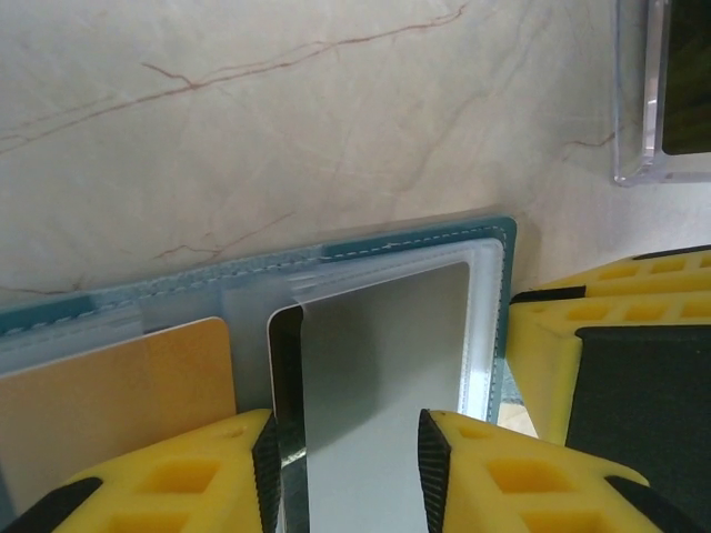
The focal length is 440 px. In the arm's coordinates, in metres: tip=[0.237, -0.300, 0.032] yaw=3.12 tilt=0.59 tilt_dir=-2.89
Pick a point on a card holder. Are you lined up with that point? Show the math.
Card holder: pixel (423, 238)
Where the gripper would land: (332, 412)
Error right in the picture ≈ 0.029 m
Error up in the picture ≈ 0.036 m
Picture right, in the arm's axes = (cos(yaw), sin(yaw)) = (cos(3.12), sin(3.12)) = (-1.000, 0.022)
Picture up, in the arm's axes = (-sin(yaw), cos(yaw)) = (-0.022, -1.000)
Move = error right · picture right + error up · picture up = 0.029 · (-1.000, 0.022) + 0.036 · (-0.022, -1.000) = (-0.030, -0.035) m
Target = tip + move = (0.237, -0.300) + (-0.030, -0.035) = (0.207, -0.335) m
Length of the move = √((-0.030)² + (-0.035)²) = 0.046 m
Lined up (within 0.02 m)? 0.046 ≥ 0.02, so no
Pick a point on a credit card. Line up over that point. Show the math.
Credit card: pixel (372, 366)
Where the gripper would land: (332, 412)
Error right in the picture ≈ 0.012 m
Error up in the picture ≈ 0.007 m
Picture right, in the arm's axes = (cos(yaw), sin(yaw)) = (cos(3.12), sin(3.12)) = (-1.000, 0.022)
Picture up, in the arm's axes = (-sin(yaw), cos(yaw)) = (-0.022, -1.000)
Move = error right · picture right + error up · picture up = 0.012 · (-1.000, 0.022) + 0.007 · (-0.022, -1.000) = (-0.012, -0.007) m
Target = tip + move = (0.237, -0.300) + (-0.012, -0.007) = (0.225, -0.307) m
Length of the move = √((-0.012)² + (-0.007)²) = 0.014 m
Lined up already (within 0.02 m)? 0.014 < 0.02, so yes
